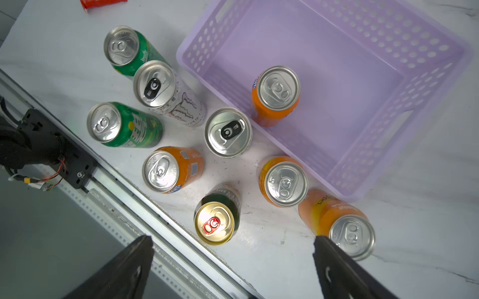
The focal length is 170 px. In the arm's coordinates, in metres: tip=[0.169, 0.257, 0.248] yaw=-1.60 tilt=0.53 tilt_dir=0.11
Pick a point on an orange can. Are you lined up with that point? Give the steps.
Orange can: pixel (173, 166)
Going straight down, the gripper lands at: (243, 185)
Offset right in the picture ≈ -0.092 m
Offset up in the picture ≈ 0.036 m
Picture right, in the arm's axes = (cos(yaw), sin(yaw)) = (cos(-1.60), sin(-1.60)) = (-0.029, -1.000)
Picture up, in the arm's axes = (-sin(yaw), cos(yaw)) = (1.000, -0.029)
Move = offset right × picture right + offset up × picture up = -0.092 × (-0.029, -1.000) + 0.036 × (1.000, -0.029) = (0.039, 0.091) m
New position = tip + move = (0.169, 0.257) + (0.039, 0.091) = (0.208, 0.348) m
Distance to move = √(0.039² + 0.091²) = 0.099 m
Lined up (within 0.02 m)? 0.099 ≥ 0.02, so no
